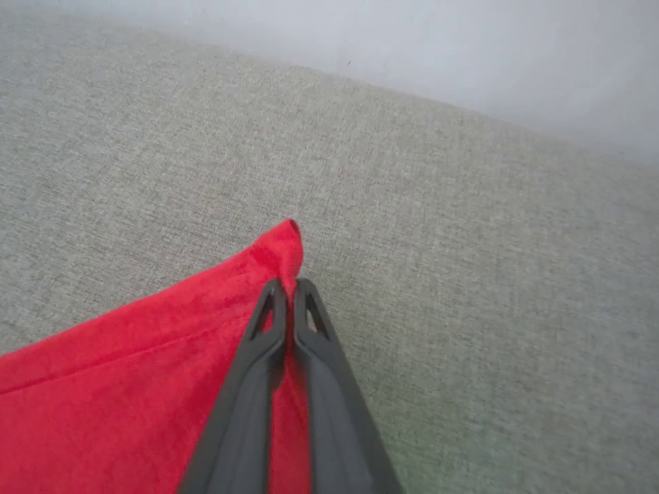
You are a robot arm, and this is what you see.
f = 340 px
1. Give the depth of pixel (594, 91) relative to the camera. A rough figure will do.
0.30 meters
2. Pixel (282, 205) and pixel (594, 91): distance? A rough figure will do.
0.30 meters
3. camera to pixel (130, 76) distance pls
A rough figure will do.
0.19 meters
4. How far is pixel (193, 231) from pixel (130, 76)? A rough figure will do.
0.12 meters
